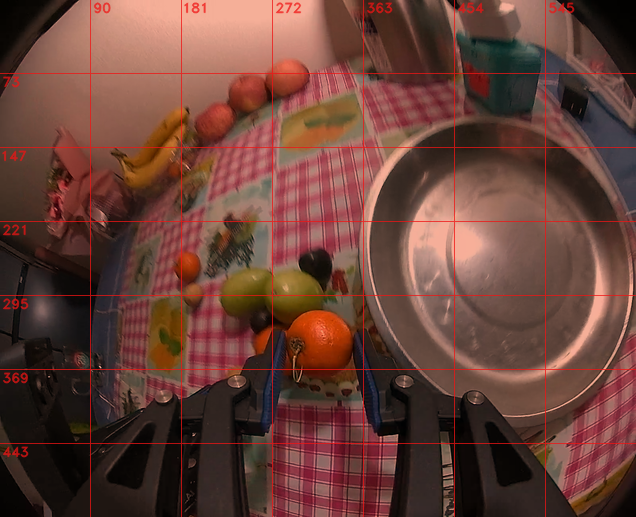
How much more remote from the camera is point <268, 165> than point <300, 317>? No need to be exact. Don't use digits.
sixteen centimetres
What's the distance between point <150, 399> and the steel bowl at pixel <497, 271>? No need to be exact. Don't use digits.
forty-four centimetres
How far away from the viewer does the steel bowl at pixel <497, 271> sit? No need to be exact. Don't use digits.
fourteen centimetres
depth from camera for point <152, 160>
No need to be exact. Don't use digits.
thirty-nine centimetres
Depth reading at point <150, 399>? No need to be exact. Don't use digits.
twenty-six centimetres
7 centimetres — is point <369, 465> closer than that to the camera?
no
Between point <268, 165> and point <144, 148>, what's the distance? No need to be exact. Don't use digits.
thirty-three centimetres
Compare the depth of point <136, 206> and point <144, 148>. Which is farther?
point <136, 206>
